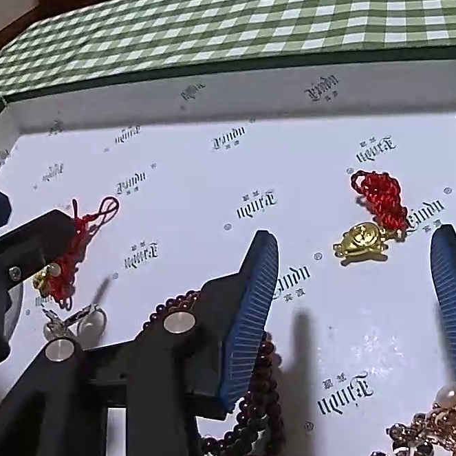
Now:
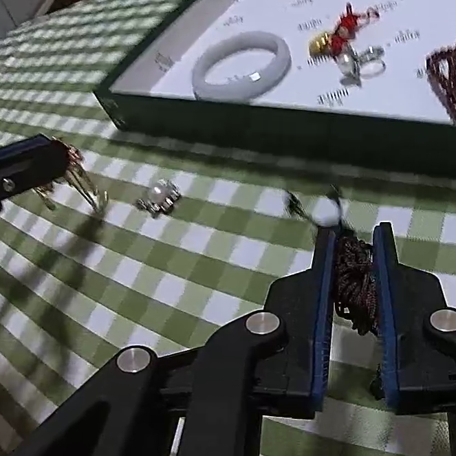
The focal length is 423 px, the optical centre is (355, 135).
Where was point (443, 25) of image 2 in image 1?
[190, 226]
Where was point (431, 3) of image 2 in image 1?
[188, 170]
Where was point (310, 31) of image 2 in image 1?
hidden
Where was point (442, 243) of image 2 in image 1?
out of view
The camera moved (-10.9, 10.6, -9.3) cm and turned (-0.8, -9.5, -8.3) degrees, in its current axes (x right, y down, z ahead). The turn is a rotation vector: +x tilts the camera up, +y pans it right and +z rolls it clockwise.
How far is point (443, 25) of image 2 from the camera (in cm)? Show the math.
In image 1: (190, 226)
Lens distortion: too large to triangulate
Depth ≈ 28.1 cm
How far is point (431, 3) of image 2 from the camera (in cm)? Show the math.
In image 1: (188, 170)
Lens distortion: too large to triangulate
Depth ≈ 30.7 cm
